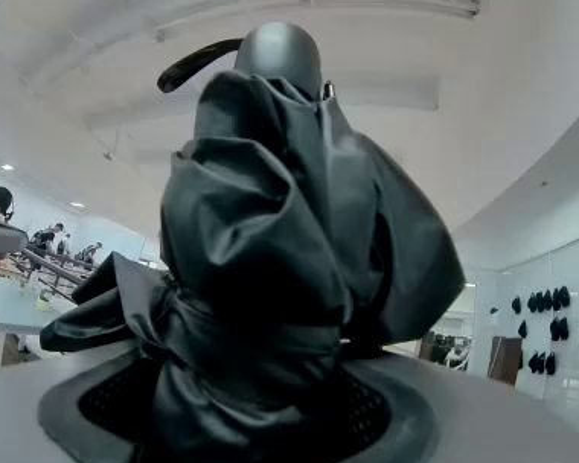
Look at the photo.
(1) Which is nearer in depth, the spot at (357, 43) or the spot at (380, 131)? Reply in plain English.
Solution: Of the spot at (357, 43) and the spot at (380, 131), the shallower in depth is the spot at (357, 43).
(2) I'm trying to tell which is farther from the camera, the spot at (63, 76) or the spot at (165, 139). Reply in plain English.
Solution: Comparing the spot at (63, 76) with the spot at (165, 139), the object at greater depth is the spot at (165, 139).
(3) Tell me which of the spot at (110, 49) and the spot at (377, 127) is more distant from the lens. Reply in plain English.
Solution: Given the spot at (110, 49) and the spot at (377, 127), the farther one from the lens is the spot at (377, 127).
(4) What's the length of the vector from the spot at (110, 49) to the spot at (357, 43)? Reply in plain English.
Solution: The 3D distance between the spot at (110, 49) and the spot at (357, 43) comes to 8.1 feet.
